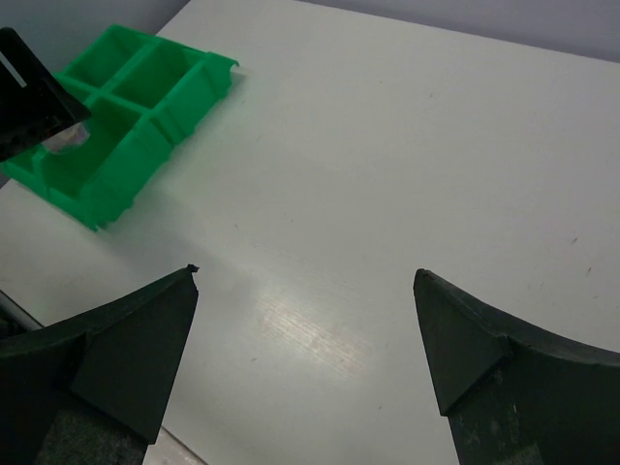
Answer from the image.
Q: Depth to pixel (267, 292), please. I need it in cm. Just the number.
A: 46.0
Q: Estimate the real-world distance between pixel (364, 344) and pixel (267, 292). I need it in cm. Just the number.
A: 13.1
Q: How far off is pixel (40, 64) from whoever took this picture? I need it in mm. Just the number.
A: 382
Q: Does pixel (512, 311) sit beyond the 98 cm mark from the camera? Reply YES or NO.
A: NO
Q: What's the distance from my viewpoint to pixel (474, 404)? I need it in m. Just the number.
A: 0.093
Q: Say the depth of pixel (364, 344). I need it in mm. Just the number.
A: 412
